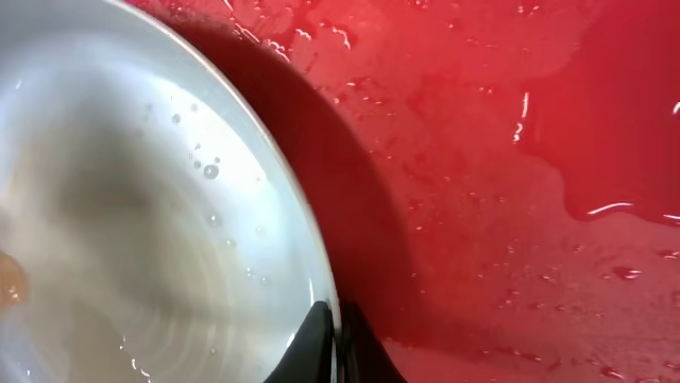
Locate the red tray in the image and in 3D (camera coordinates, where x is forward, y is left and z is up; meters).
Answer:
(616, 159), at (0.075, -0.062, 0.007)

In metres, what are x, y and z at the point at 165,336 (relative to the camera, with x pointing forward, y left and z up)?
(0.124, 0.062, -0.053)

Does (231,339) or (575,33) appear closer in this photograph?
(575,33)

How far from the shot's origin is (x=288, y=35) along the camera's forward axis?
92 millimetres

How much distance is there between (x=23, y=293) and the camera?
14.0 cm

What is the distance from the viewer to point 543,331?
8.6 centimetres

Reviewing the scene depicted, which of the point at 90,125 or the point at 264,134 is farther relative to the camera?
the point at 90,125

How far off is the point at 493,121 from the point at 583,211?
0.029 metres

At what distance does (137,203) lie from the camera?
11.7cm

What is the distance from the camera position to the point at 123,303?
12.9 centimetres

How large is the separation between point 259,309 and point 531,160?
0.087 meters

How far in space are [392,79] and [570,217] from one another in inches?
2.10

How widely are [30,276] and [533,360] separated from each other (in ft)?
0.596

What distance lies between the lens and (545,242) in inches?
3.24

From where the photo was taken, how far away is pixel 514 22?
77 mm

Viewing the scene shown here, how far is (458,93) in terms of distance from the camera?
83 millimetres

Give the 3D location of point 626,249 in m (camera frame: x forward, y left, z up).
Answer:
(0.078, -0.066, -0.013)
